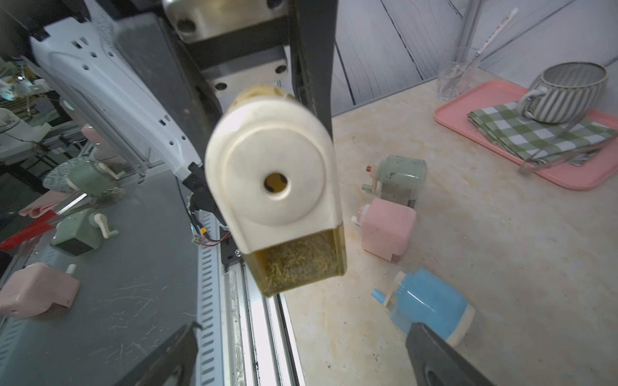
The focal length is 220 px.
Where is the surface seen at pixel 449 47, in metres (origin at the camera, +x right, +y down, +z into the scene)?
(0.429, -0.438, 0.642)

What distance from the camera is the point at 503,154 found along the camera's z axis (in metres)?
0.41

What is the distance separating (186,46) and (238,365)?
34.1 centimetres

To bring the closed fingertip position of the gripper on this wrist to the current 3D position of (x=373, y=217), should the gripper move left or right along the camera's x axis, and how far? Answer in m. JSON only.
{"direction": "right", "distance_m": 0.096}

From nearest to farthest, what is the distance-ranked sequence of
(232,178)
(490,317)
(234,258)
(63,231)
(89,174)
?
(232,178), (490,317), (234,258), (63,231), (89,174)

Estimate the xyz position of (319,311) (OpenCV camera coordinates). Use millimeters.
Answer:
(22, 145, 319)

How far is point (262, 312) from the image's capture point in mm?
333

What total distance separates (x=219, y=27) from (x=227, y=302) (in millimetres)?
349

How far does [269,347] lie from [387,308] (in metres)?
0.17

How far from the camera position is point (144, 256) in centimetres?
43.4

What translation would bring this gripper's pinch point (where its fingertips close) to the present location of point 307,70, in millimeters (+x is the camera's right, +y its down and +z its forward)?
(0, -107, 1)

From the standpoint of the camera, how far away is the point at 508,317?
27.4 centimetres

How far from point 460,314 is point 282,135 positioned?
255 mm

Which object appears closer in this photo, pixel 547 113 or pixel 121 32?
pixel 121 32

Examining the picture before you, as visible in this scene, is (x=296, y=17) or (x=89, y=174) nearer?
(x=296, y=17)

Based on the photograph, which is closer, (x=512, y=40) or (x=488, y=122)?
(x=488, y=122)

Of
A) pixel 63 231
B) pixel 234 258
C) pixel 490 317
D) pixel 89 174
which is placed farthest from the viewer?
pixel 89 174

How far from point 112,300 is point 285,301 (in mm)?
325

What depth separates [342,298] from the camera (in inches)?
12.69

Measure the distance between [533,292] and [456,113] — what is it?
382mm

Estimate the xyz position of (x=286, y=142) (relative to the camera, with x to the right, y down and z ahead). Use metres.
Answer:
(-0.006, -0.019, 0.071)

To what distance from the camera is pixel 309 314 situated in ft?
1.05

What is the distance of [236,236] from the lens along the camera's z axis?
0.297 ft

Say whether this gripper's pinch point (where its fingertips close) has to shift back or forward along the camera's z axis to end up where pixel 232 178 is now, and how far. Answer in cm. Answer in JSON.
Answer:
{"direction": "back", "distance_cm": 2.1}

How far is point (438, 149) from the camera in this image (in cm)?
45.6

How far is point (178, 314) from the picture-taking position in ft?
1.16

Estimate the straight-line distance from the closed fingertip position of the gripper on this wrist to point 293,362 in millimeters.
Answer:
243
